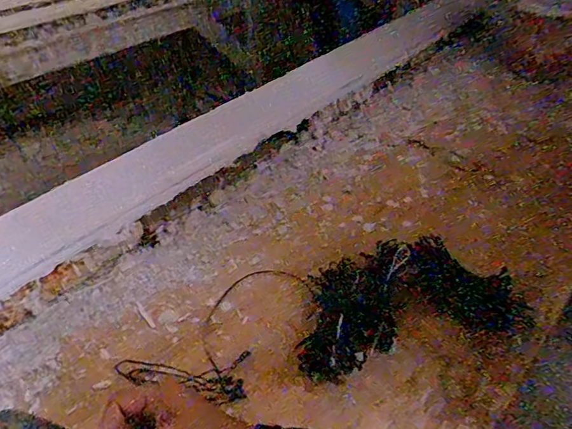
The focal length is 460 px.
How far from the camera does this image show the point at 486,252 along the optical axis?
1.699 ft

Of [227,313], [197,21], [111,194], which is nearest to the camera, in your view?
[227,313]

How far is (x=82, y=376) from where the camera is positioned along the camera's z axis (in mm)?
479

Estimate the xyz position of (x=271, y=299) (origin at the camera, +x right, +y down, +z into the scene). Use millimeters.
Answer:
(-17, 102, 552)

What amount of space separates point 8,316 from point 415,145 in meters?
0.646

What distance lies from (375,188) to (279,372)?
0.340 meters

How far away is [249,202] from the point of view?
68.8 centimetres

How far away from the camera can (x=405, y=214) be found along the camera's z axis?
656 millimetres

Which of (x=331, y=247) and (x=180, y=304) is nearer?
(x=180, y=304)

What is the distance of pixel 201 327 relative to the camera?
1.726ft

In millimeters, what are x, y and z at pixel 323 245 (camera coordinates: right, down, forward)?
(51, 42, 623)

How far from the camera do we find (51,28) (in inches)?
49.08

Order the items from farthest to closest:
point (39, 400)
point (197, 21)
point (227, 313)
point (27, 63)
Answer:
1. point (197, 21)
2. point (27, 63)
3. point (227, 313)
4. point (39, 400)

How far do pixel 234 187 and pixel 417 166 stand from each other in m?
0.316

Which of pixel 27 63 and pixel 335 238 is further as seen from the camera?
pixel 27 63

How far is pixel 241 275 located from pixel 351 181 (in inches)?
9.84

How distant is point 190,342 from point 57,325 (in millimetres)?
156

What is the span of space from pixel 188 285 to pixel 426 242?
29.6 centimetres

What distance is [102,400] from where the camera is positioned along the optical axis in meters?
0.456

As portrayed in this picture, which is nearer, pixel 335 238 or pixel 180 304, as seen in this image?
pixel 180 304

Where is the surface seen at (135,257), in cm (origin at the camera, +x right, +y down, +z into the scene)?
(-19.5, 5.6, 59.8)

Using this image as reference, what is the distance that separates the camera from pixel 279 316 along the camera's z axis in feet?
1.736

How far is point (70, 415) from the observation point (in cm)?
44.4
